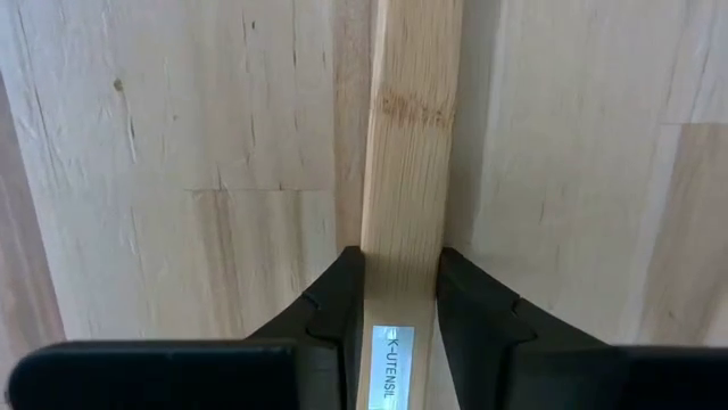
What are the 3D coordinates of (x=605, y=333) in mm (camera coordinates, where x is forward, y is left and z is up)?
(95, -63, -33)

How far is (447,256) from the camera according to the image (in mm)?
93

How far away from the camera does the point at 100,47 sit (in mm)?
76

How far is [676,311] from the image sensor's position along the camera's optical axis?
92 millimetres

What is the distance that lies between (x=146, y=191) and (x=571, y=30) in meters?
0.099

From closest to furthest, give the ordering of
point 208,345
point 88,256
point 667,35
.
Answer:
point 208,345 → point 667,35 → point 88,256

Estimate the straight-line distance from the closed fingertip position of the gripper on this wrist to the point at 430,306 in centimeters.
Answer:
2.0

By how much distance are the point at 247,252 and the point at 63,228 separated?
4.6cm

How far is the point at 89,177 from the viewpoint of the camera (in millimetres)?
86

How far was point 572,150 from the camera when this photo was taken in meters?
0.080

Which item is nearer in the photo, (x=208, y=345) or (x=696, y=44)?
(x=208, y=345)

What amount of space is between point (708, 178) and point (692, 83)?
0.022 metres

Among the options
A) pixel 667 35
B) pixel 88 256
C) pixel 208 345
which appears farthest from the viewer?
pixel 88 256

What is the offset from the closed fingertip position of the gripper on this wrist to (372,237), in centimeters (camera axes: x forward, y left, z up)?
(-2.3, 0.9, 1.2)

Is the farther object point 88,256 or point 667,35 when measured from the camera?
point 88,256

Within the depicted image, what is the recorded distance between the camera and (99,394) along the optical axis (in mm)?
35

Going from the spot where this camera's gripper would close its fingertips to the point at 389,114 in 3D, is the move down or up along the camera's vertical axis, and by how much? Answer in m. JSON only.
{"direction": "up", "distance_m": 0.039}

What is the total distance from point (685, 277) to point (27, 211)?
162 mm

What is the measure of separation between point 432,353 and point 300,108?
72 millimetres

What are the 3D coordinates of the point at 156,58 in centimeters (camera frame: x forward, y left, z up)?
(7.6, 4.4, 3.1)

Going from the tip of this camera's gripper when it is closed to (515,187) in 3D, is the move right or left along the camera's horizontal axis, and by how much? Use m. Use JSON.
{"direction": "right", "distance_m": 0.024}

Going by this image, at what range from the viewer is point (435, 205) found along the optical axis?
0.083m

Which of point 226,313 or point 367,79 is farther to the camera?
point 226,313

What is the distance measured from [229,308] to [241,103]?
0.053 m

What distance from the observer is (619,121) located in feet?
0.254

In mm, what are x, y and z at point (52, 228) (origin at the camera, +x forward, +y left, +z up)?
(90, 78, -5)

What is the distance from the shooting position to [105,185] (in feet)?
0.283
